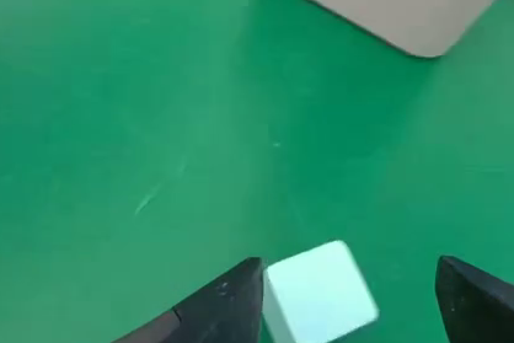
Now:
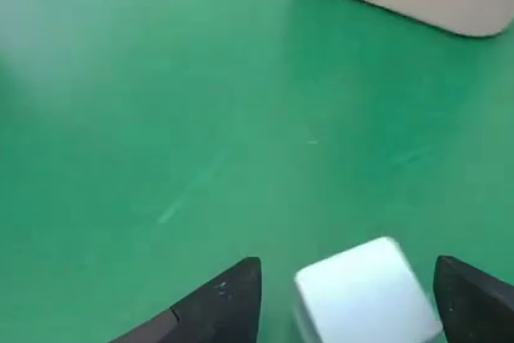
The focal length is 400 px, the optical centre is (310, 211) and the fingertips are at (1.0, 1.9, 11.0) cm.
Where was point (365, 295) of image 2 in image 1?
[323, 290]
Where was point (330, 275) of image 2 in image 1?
[295, 273]
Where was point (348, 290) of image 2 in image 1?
[310, 285]
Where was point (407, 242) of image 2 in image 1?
[352, 241]
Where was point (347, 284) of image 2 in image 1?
[309, 281]
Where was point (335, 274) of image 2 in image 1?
[299, 272]
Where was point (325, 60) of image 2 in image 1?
[285, 65]
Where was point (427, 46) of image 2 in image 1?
[379, 60]
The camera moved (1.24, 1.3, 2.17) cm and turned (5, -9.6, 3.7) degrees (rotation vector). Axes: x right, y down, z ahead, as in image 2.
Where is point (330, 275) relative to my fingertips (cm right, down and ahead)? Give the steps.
Same point in image 1: (295, 273)
Lens distortion: small
Without the rotation = (295, 273) rotated by (-5, 9.6, -3.7) degrees = (368, 309)
Shift in x = 368 - 330 = 38 px
Pixels from centre = 368 - 310 = 58 px
Depth = (focal length * move right - pixels from centre * move ahead) / shift = (400 * 1.24 - 58 * 2.17) / 38 = (496 - 125.86) / 38 = 370.14 / 38 = 9.7 cm
Right of the camera = (x - centre x) * depth / focal length = (330 - 310) * 9.7 / 400 = 0.5 cm
Down from the camera = (y - centre y) * depth / focal length = (275 - 211) * 9.7 / 400 = 1.6 cm
Offset = (right, down, depth) - fingertips = (0.5, 1.6, 9.7) - (1.0, 1.9, 11.0) = (-0.5, -0.3, -1.3) cm
Would the fingertips close on that exact spot? yes
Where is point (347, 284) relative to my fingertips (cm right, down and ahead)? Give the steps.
Same point in image 1: (309, 281)
Lens distortion: small
Without the rotation = (309, 281) rotated by (-5, 9.6, -3.7) degrees = (383, 317)
Shift in x = 383 - 347 = 36 px
Pixels from centre = 383 - 310 = 73 px
Depth = (focal length * move right - pixels from centre * move ahead) / shift = (400 * 1.24 - 73 * 2.17) / 36 = (496 - 158.41) / 36 = 337.59 / 36 = 9.4 cm
Right of the camera = (x - centre x) * depth / focal length = (347 - 310) * 9.4 / 400 = 0.9 cm
Down from the camera = (y - centre y) * depth / focal length = (284 - 211) * 9.4 / 400 = 1.7 cm
Offset = (right, down, depth) - fingertips = (0.9, 1.7, 9.4) - (1.0, 1.9, 11.0) = (-0.1, -0.2, -1.6) cm
Would the fingertips close on that exact spot? yes
